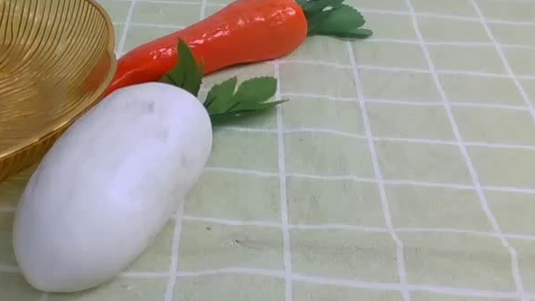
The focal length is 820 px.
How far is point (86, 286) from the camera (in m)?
0.322
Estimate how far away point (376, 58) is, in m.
0.517
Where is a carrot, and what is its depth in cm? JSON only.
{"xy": [267, 21], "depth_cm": 48.8}
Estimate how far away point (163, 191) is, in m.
0.340
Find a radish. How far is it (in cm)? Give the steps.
Position in the image: (119, 167)
Edges: (81, 116), (178, 205)
Size in the image = sqrt((178 - 81)^2 + (205 - 116)^2) = 132 px
Actual size: about 5.6 cm
Depth = focal length * actual size / size in the image = 820 * 5.6 / 132 = 34.8 cm
